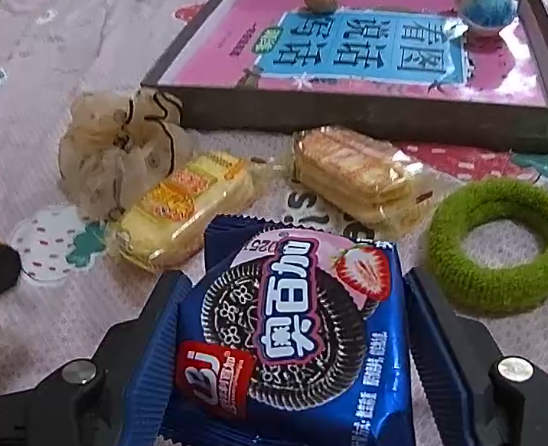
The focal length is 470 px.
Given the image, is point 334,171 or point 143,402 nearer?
point 143,402

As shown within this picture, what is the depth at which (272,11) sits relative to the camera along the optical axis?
1.399ft

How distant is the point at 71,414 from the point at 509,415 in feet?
0.238

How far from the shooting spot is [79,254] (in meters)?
0.253

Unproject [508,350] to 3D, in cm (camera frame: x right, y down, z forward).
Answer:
(9.7, 5.6, 17.5)

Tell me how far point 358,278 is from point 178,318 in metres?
0.042

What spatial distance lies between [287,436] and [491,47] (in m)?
0.357

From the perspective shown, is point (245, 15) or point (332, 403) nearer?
point (332, 403)

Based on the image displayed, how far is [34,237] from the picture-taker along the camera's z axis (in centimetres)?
26.5

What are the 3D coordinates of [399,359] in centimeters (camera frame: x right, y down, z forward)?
(2.6, 3.0, 9.5)

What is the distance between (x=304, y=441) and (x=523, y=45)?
368 mm

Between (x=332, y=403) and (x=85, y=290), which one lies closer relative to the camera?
(x=332, y=403)

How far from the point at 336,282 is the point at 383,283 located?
11 millimetres

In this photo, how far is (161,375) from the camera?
0.301 ft

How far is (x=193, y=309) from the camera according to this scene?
108 millimetres

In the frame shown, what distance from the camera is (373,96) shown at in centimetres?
27.3

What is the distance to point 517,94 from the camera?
29.4 cm

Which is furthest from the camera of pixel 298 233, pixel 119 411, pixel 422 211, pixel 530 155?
pixel 530 155

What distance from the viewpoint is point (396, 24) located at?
382mm

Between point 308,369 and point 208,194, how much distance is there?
159 mm

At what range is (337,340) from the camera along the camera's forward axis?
9.8 cm

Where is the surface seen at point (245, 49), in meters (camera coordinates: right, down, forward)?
(-0.026, -0.148, 0.385)

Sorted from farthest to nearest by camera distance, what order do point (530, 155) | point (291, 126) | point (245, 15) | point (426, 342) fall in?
1. point (245, 15)
2. point (291, 126)
3. point (530, 155)
4. point (426, 342)
